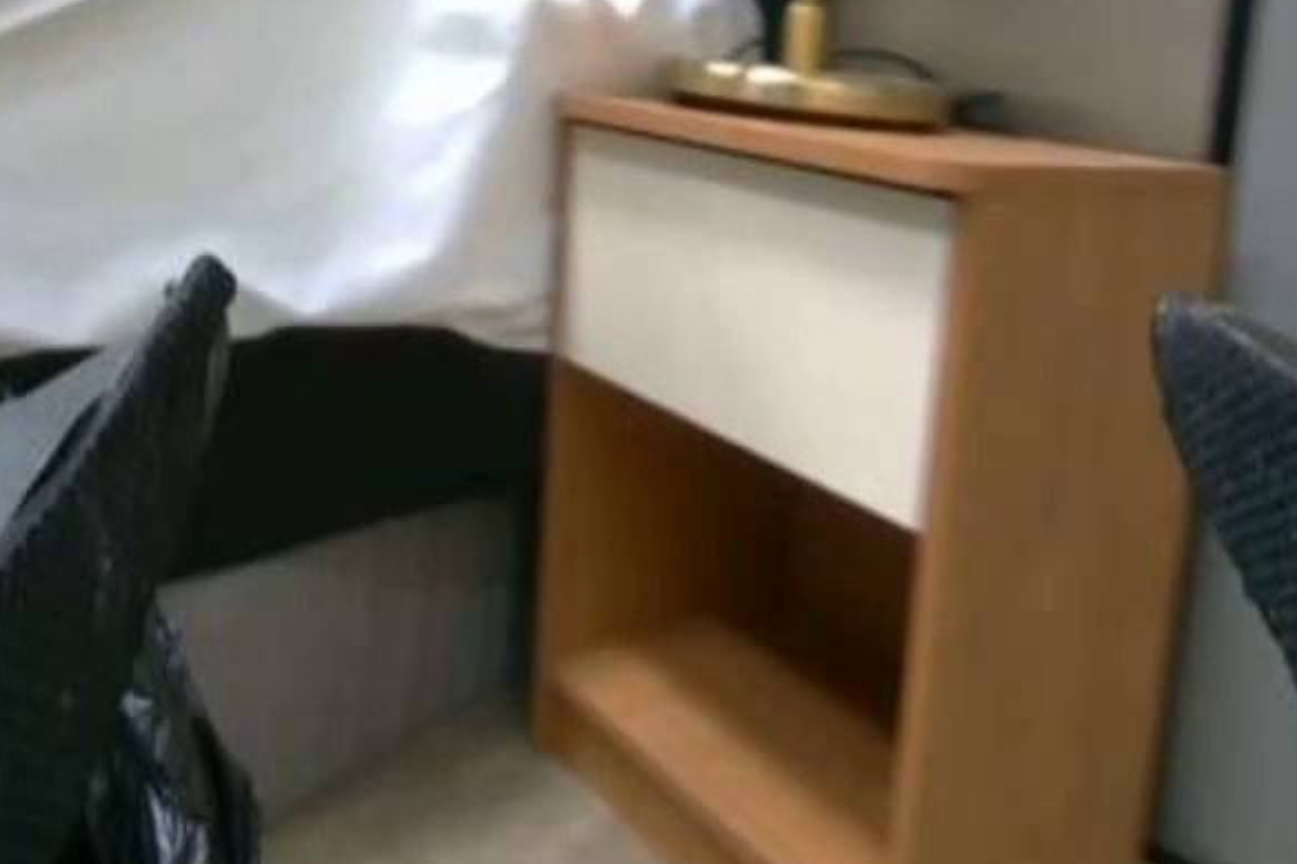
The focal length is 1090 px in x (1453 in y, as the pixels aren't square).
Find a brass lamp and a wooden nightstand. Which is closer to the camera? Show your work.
Brass lamp: at (793, 85), depth ≈ 72.7 cm
Wooden nightstand: at (860, 574), depth ≈ 97.5 cm
Compare the depths: 72.7 < 97.5
Closer to the camera: brass lamp
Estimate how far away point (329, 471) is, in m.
0.758
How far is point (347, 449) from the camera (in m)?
0.765
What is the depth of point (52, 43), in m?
0.568
